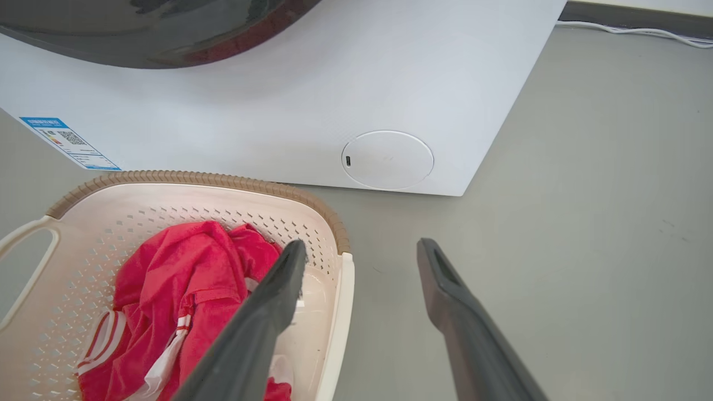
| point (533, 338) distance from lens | 0.313 m. |
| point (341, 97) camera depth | 0.264 m. |
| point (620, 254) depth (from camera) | 0.345 m. |
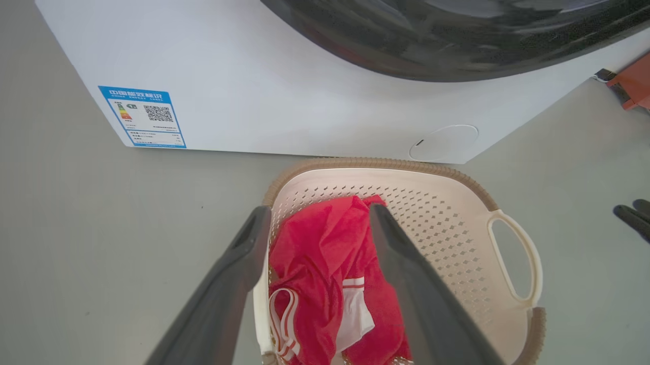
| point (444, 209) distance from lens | 0.365 m. |
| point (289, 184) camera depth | 0.289 m. |
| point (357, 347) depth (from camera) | 0.290 m. |
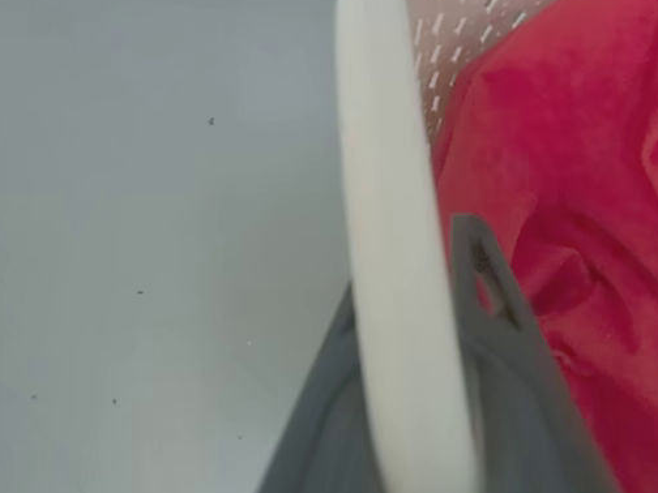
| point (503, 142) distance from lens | 0.153 m. |
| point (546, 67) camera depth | 0.156 m. |
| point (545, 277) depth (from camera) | 0.153 m. |
